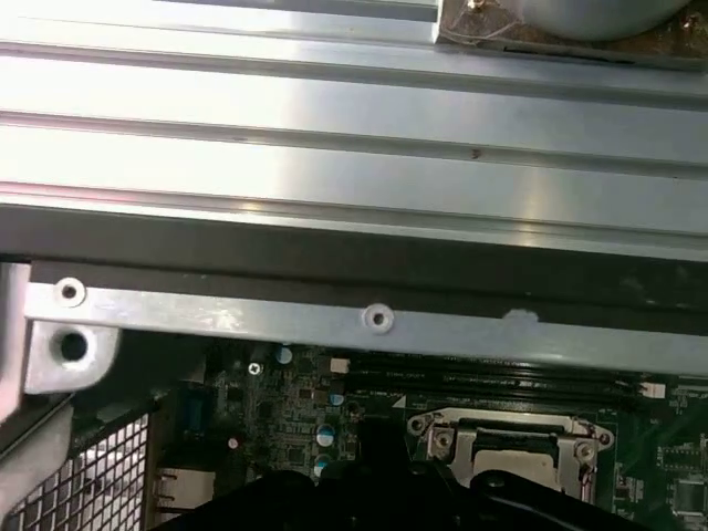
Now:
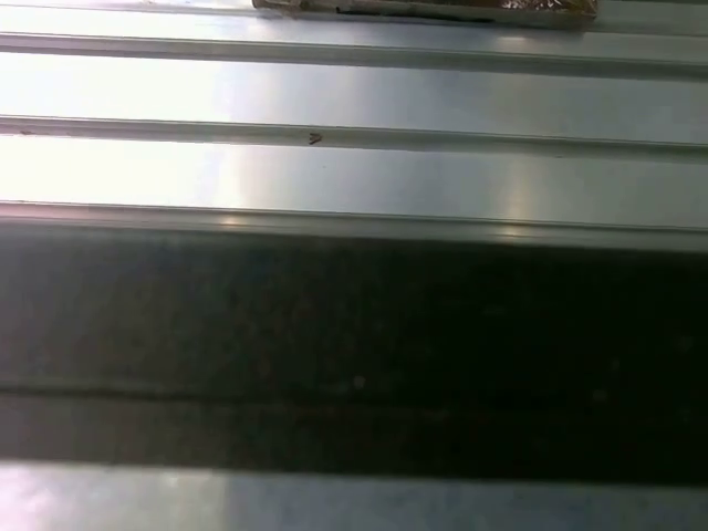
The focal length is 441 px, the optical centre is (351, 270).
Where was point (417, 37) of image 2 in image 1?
[569, 73]
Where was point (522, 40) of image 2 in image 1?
[654, 79]
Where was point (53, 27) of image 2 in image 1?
[272, 53]
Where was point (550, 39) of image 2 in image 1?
[678, 78]
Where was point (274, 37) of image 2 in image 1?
[452, 69]
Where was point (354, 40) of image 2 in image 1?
[518, 74]
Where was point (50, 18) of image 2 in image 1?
[269, 46]
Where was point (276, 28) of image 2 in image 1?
[453, 61]
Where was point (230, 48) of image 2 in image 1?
[417, 76]
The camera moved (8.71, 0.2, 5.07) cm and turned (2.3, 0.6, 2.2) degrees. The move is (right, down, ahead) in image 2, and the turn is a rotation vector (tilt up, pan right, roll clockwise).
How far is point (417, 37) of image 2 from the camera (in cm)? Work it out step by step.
In image 1: (569, 73)
Lens distortion: small
Without the rotation = (569, 73) rotated by (-2.3, -0.6, -2.2) degrees = (552, 87)
Disparity in x = 552 - 417 = 135 px
Pixels from centre = 552 - 351 = 201 px
Depth = (focal length * move right - pixels from centre * move ahead) / disparity = (441 * 8.71 - 201 * 5.07) / 135 = (3841.11 - 1019.07) / 135 = 2822.04 / 135 = 20.9 cm
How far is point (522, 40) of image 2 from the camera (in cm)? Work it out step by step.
In image 1: (654, 79)
Lens distortion: small
Without the rotation = (654, 79) rotated by (-2.3, -0.6, -2.2) degrees = (635, 90)
Disparity in x = 635 - 522 = 113 px
Pixels from centre = 635 - 351 = 284 px
Depth = (focal length * move right - pixels from centre * move ahead) / disparity = (441 * 8.71 - 284 * 5.07) / 113 = (3841.11 - 1439.88) / 113 = 2401.23 / 113 = 21.2 cm
